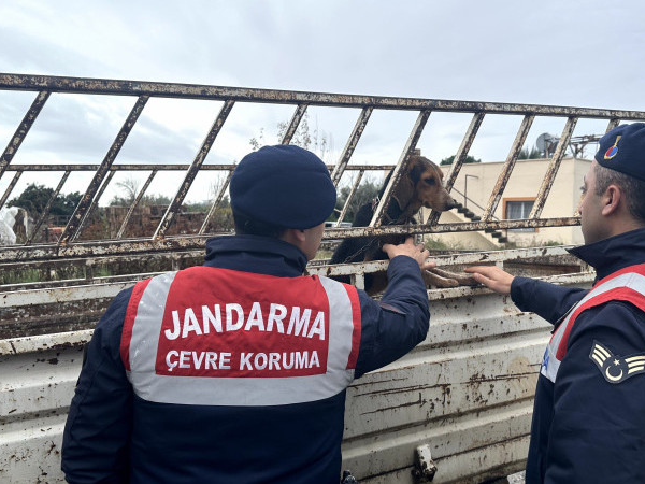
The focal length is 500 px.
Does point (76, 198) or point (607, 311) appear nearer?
point (607, 311)

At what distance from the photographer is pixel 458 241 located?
517 inches

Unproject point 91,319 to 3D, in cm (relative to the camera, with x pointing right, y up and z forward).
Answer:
(-149, -51, 333)

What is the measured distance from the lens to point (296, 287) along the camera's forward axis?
52.9 inches

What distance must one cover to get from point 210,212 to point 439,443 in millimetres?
2612

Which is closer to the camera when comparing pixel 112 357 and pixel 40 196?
pixel 112 357

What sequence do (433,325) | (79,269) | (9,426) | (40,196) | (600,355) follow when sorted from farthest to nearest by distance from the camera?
(40,196) > (79,269) > (433,325) > (9,426) > (600,355)

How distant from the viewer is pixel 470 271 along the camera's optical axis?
88.2 inches

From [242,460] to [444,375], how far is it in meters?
1.15

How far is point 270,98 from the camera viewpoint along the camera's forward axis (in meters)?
2.05

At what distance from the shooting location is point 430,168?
3.49 meters

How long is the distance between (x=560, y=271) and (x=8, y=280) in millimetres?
5143

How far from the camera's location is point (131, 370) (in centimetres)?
126

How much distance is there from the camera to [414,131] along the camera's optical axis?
2307 mm

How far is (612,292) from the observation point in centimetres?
115

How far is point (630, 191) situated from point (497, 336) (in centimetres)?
116

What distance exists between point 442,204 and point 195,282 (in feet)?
7.12

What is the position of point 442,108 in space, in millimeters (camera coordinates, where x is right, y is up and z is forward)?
(555, 618, 2279)

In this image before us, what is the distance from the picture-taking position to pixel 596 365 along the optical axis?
3.50ft

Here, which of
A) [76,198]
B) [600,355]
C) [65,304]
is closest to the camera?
[600,355]

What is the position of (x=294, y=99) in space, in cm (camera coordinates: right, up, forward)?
(-12, 59, 208)

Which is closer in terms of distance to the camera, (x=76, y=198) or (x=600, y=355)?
(x=600, y=355)

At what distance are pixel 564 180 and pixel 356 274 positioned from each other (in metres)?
15.0
